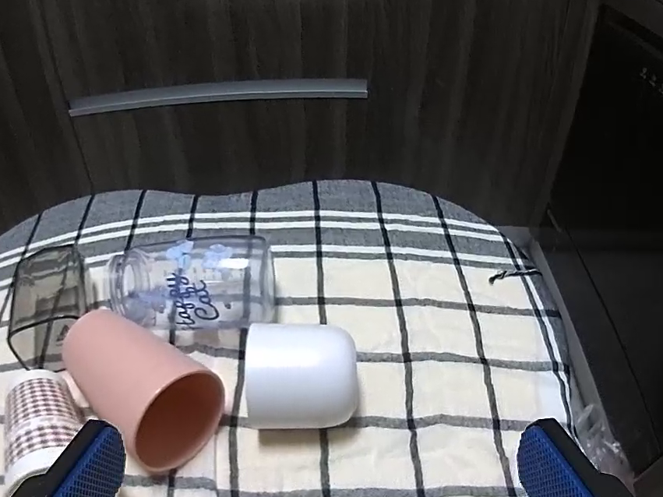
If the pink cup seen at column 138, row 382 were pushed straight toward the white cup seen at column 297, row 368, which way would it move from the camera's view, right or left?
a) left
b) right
b) right

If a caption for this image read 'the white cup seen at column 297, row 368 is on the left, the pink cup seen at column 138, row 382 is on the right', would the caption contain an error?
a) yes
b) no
a) yes

